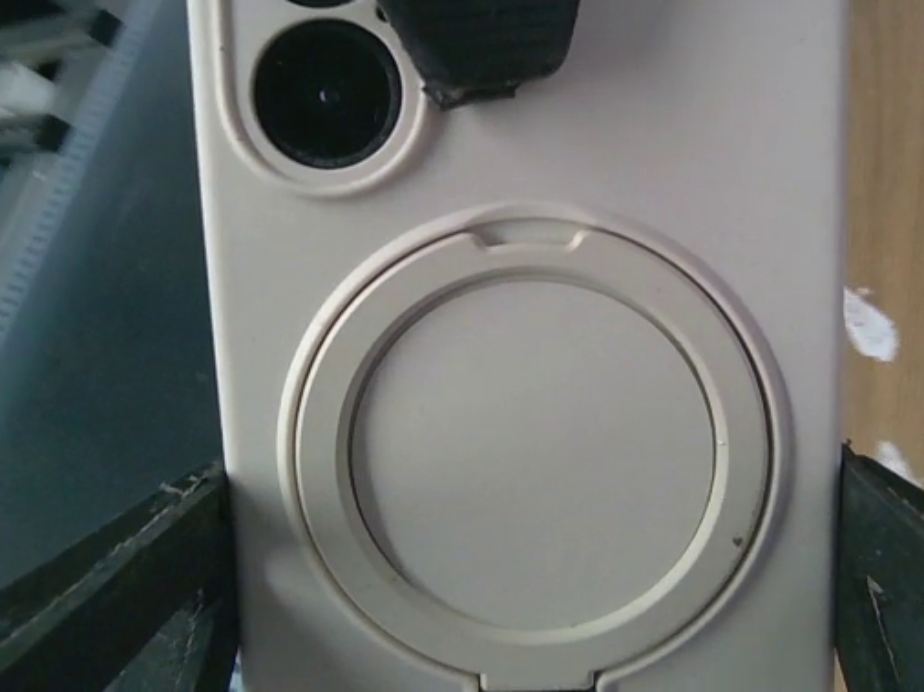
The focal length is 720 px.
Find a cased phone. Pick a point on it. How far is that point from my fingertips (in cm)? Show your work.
Where the fingertips would meet: at (536, 502), depth ≈ 9.6 cm
Cased phone: at (526, 331), depth ≈ 8.2 cm
Forward = object depth - fingertip depth = 8.2 - 9.6 = -1.4 cm
Right of the fingertips ≈ -0.1 cm
Down from the fingertips ≈ -2.4 cm
Total distance = √(forward² + right² + down²) = √((-1.4)² + (-0.1)² + (-2.4)²) = 2.8 cm
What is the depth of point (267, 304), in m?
0.08
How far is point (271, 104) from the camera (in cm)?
8.0
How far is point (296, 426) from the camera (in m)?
0.08
